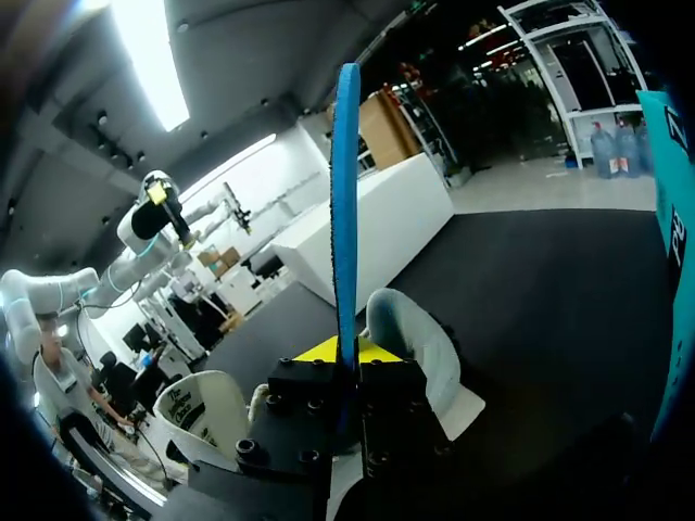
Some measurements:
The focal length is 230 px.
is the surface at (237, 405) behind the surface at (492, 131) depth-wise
No.
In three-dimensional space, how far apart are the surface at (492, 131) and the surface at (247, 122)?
4.76 m.
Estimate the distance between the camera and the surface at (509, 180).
2.09 m.
